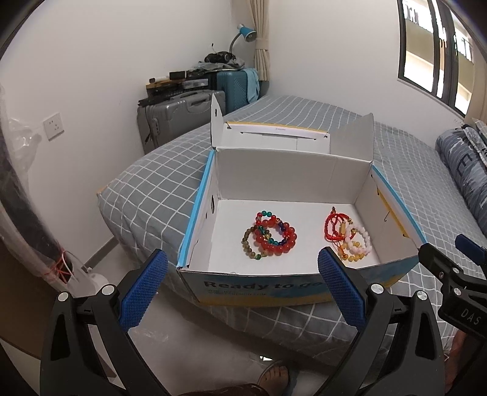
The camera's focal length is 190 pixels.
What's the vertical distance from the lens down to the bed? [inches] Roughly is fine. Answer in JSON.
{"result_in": 11}
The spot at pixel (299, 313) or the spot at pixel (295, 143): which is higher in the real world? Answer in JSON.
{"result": "spot at pixel (295, 143)"}
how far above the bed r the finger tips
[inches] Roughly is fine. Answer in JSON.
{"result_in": 6}
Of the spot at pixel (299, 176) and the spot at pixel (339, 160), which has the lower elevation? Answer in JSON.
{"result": "spot at pixel (299, 176)"}
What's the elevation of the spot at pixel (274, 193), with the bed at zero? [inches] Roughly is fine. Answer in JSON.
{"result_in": 1}
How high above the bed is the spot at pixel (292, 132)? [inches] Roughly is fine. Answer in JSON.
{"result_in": 3}
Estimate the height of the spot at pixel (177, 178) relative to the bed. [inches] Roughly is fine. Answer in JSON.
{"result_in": 0}
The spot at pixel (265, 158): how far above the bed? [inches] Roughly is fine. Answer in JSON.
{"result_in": 4}
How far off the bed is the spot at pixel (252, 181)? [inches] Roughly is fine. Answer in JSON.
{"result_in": 2}
